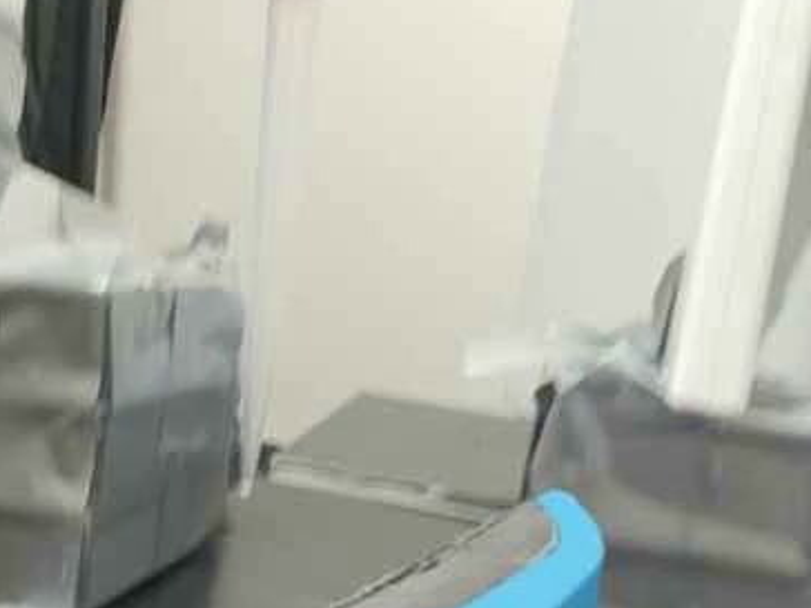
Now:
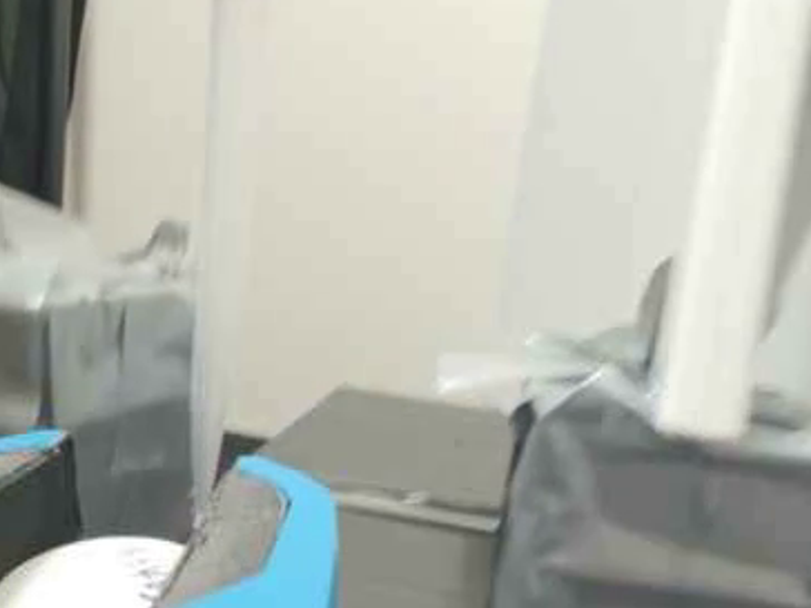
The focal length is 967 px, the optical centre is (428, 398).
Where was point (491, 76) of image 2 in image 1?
[512, 93]
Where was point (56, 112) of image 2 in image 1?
[89, 121]
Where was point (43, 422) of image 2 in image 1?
[103, 396]
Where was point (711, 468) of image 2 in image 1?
[716, 442]
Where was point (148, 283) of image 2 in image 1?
[195, 276]
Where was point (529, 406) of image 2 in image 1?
[549, 386]
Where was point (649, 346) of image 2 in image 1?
[661, 335]
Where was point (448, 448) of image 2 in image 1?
[467, 446]
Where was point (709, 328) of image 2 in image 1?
[716, 314]
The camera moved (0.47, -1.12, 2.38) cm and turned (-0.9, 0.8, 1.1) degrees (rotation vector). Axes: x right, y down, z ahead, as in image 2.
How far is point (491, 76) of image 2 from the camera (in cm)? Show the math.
Same point in image 1: (512, 93)
Lens distortion: small
Without the rotation = (512, 93) rotated by (0.9, -0.8, -1.1) degrees = (493, 75)
Parallax in x = 493 - 491 = 2 px, too small to triangulate
Estimated depth ~ 110.7 cm
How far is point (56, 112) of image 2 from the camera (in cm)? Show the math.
Same point in image 1: (89, 121)
Lens distortion: small
Without the rotation = (89, 121) rotated by (0.9, -0.8, -1.1) degrees = (67, 110)
Parallax in x = 67 - 56 = 11 px
Pixels from centre = 67 - 428 = -361 px
Depth = (focal length * move right - pixels from centre * move ahead) / parallax = (967 * 0.47 - (-361) * 2.38) / 11 = (454.49 - (-859.18)) / 11 = 1313.67 / 11 = 119.4 cm
